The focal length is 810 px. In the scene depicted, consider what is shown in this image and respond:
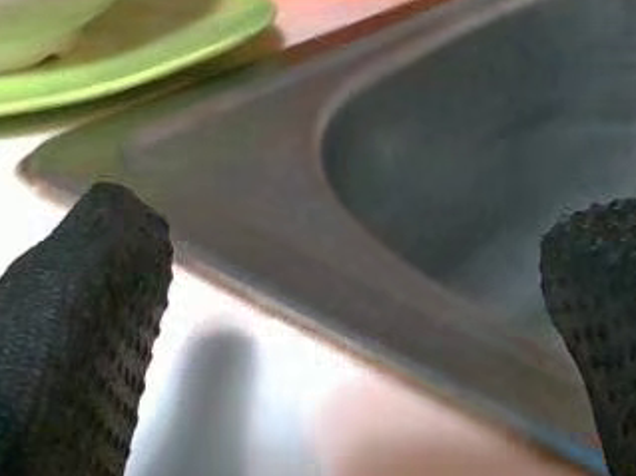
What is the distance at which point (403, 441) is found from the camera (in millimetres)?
146

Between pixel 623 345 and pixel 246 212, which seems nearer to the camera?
pixel 623 345

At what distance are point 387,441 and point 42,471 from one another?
91 millimetres

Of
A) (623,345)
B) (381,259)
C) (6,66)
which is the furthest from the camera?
(6,66)

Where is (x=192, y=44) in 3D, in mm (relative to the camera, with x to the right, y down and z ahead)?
(-46, -71, 289)

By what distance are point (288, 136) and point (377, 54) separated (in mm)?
88

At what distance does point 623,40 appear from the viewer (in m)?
0.434

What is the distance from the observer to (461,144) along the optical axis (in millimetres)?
382

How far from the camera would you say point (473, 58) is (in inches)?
14.59

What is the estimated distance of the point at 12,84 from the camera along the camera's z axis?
27.5 centimetres

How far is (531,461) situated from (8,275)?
9.9 centimetres

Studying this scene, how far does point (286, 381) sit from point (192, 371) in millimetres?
19

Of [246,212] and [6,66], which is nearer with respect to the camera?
[246,212]

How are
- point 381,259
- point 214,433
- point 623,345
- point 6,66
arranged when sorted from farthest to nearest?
point 6,66, point 381,259, point 214,433, point 623,345

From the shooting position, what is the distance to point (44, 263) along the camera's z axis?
7.9 centimetres

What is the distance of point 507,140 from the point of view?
1.367 feet

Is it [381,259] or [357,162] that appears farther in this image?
[357,162]

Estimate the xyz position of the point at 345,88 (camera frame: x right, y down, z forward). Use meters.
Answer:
(0.010, -0.056, 0.295)

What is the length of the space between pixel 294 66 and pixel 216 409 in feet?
0.578

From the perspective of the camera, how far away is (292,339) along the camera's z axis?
16.9 centimetres

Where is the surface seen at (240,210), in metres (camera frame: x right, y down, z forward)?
(-0.021, -0.008, 0.213)

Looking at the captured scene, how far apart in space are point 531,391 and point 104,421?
3.88 inches

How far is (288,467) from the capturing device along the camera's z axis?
14.3 centimetres
